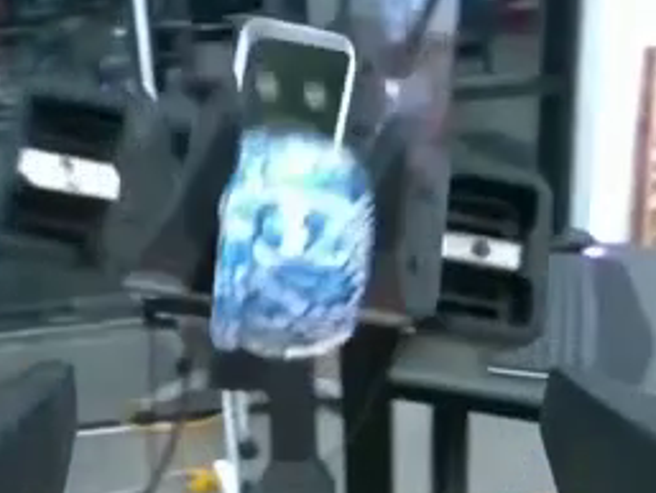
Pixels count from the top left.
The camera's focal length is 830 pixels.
* **distance from camera to the point at [409, 361]:** 118 cm
* **the point at [54, 328] camera depth:** 360 cm
* **the point at [54, 302] distance from lens:** 368 cm
* **the point at [501, 197] range from camera:** 31 cm
